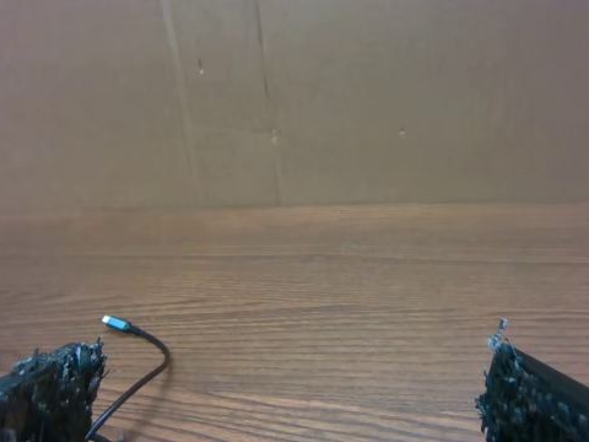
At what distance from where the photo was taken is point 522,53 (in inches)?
19.79

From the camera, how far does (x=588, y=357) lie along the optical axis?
1.032ft

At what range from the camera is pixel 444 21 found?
1.660 ft

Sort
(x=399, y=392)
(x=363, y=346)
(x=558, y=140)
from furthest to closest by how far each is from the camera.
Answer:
(x=558, y=140)
(x=363, y=346)
(x=399, y=392)

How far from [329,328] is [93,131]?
54.1 centimetres

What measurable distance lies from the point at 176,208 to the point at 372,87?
38.6 centimetres

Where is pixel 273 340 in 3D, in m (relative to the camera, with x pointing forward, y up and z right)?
(0.373, -0.112, -0.020)

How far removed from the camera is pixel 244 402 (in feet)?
1.03

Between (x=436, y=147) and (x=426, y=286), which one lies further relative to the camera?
(x=436, y=147)

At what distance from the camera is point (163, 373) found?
1.149 ft

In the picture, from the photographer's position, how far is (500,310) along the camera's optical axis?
0.38 m

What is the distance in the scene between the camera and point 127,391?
33.7 centimetres

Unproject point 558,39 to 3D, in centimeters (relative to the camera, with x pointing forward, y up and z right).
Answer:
(48.9, 22.6, 33.0)

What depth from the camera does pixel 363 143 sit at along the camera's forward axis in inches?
23.32

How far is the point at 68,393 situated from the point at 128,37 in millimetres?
637

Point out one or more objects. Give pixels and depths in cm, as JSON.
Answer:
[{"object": "brown cardboard wall", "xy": [400, 100], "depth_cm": 55.7}]

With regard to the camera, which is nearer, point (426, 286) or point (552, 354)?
point (552, 354)

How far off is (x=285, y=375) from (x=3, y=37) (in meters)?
0.70
